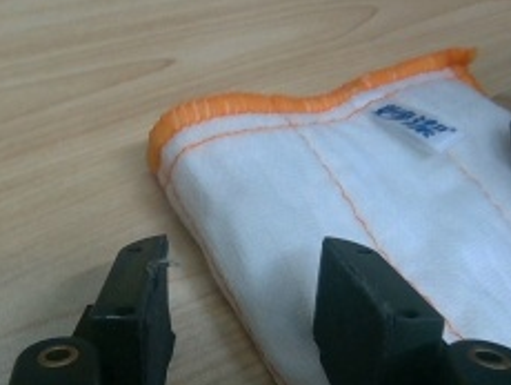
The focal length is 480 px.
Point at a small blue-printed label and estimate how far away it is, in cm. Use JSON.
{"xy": [421, 125], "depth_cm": 14.5}
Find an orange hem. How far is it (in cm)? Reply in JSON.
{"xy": [198, 112], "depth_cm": 10.9}
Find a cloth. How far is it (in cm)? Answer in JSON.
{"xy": [372, 163], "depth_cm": 12.8}
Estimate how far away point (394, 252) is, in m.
0.11
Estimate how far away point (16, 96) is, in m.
0.14
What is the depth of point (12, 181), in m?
0.12
